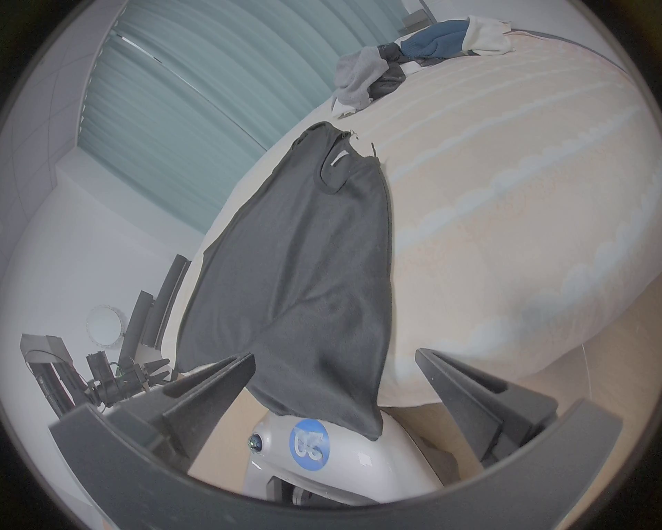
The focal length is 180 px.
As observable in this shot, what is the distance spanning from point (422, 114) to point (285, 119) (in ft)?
5.02

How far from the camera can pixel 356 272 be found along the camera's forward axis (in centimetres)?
12.4

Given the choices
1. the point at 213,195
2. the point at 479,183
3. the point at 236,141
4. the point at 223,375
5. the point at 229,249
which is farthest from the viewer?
the point at 213,195

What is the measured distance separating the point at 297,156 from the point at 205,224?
2434 mm

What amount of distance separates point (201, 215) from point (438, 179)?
2643 mm

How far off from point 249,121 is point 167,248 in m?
1.86

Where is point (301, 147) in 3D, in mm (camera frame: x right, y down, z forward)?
(-64, -262, 354)

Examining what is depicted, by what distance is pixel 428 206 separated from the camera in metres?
0.12

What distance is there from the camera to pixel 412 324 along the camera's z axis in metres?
0.09

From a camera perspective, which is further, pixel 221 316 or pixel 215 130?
pixel 215 130

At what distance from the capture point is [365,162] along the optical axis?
7.08 inches

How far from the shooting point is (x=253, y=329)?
0.602 ft

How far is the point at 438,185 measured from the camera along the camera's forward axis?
0.385 ft

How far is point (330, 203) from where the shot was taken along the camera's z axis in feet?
0.64

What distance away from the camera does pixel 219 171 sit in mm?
1540

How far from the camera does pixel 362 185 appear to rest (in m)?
0.16

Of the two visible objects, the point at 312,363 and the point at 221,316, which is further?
the point at 221,316

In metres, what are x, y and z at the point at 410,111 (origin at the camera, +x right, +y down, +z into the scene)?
(0.119, -0.228, 0.199)

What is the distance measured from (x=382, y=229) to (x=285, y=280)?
0.11m

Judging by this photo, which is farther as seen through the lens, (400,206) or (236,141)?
(236,141)

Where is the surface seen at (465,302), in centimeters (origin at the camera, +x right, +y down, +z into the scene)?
(7.0, 2.0, 7.7)

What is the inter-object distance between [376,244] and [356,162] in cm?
13.4

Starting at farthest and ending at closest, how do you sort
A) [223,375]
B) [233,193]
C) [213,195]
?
[213,195]
[233,193]
[223,375]
